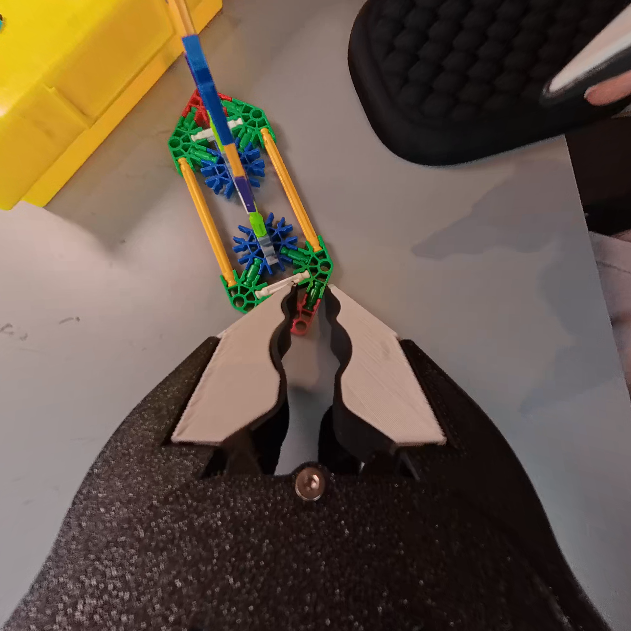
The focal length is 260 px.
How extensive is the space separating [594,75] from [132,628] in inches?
6.05

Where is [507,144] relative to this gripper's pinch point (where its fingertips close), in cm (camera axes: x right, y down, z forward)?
(11.7, -8.9, 0.8)

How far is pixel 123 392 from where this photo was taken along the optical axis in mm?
152

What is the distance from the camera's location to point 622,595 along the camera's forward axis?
132 mm

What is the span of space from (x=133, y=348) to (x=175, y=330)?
2.6cm

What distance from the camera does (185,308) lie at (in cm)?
15.9

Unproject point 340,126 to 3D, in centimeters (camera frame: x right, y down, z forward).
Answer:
(1.7, -12.4, 17.4)

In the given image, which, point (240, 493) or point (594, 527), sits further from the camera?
point (594, 527)

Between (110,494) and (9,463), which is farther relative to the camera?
(9,463)

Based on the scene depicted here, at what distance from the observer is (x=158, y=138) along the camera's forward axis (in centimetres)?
17.5

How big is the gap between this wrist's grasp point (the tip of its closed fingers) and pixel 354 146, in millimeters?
100

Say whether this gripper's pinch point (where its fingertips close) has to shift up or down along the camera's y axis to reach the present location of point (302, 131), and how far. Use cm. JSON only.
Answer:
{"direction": "up", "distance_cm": 10.6}

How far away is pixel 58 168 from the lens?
16.0 cm

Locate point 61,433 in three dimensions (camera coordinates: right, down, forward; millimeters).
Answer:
(-143, 67, 150)

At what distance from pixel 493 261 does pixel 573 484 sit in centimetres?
12.6

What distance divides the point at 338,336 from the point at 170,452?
2.63 inches

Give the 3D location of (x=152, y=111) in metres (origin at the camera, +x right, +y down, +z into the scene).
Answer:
(-0.110, -0.137, 0.178)

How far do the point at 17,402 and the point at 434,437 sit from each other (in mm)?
220

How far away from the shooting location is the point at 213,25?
7.34 inches

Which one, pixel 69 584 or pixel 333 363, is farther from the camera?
pixel 333 363

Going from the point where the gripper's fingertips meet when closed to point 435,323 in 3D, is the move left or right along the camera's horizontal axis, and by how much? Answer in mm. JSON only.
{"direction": "right", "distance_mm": 70}

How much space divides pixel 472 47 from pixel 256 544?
0.25 metres

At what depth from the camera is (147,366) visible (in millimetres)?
154

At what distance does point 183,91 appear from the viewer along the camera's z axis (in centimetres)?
18.0

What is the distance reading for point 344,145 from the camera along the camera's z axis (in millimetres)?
172
